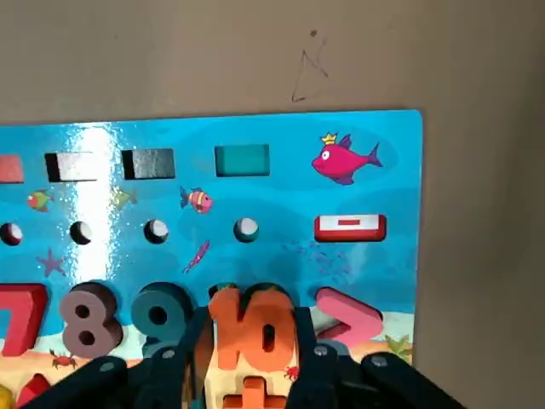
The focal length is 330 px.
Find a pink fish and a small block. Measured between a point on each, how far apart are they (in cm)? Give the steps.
Pink fish: pixel (337, 162), depth ≈ 14.7 cm
Small block: pixel (10, 162), depth ≈ 15.8 cm
Offset in the image plane ≈ 15.5 cm
Depth offset = 15.8 - 14.7 = 1.1 cm
Distance = sqrt(offset in the image plane^2 + depth offset^2) = sqrt(15.5^2 + 1.1^2) = 15.5 cm
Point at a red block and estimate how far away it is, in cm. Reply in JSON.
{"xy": [38, 383], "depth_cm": 17.7}
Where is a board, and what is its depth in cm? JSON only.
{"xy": [298, 202], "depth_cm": 15.1}
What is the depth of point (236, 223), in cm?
15.6
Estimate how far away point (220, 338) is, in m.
0.147
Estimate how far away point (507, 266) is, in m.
0.156
